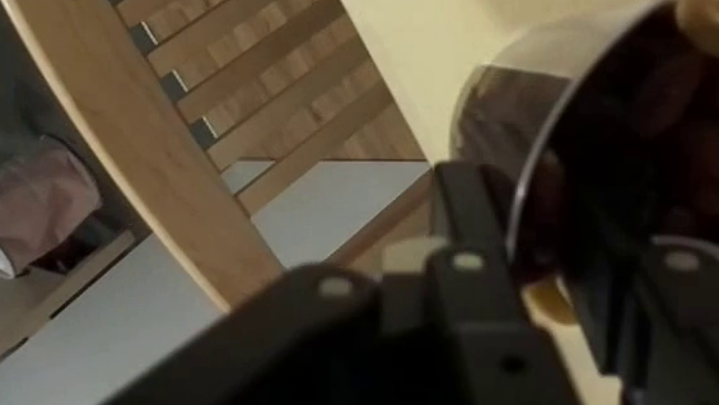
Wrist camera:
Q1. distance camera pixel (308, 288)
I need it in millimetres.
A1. 120 mm.

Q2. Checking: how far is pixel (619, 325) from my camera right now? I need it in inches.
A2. 5 in.

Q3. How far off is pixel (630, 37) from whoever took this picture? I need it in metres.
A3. 0.17 m.

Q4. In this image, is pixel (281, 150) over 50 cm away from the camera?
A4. Yes.

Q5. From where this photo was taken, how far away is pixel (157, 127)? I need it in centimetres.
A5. 71 cm.

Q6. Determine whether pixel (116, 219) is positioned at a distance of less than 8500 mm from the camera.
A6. Yes.

